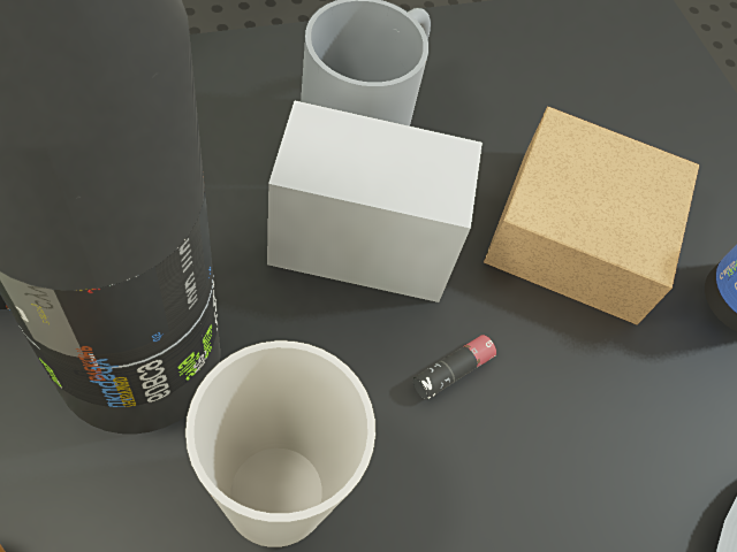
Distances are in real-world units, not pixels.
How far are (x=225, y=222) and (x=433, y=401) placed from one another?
0.548ft

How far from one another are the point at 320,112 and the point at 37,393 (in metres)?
0.212

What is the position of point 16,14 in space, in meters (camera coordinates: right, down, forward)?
(-0.085, -0.063, 0.189)

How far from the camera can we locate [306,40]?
0.436 m

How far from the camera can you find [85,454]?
1.304 ft

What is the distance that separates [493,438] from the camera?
16.88 inches

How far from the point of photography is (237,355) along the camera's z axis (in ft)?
1.055

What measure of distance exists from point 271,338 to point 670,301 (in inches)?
9.86

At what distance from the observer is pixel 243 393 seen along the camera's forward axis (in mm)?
347

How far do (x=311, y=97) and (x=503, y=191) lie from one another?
0.479ft

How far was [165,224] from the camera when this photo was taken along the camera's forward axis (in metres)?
0.268

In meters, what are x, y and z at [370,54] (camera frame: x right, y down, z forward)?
(0.001, -0.141, 0.494)

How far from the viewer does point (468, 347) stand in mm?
440

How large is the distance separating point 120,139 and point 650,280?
1.046 ft

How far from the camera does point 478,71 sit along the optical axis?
0.569 meters

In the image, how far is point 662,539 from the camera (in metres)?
0.412

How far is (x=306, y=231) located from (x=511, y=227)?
0.387 ft

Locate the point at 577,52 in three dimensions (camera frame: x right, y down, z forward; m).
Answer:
(0.159, -0.171, 0.593)
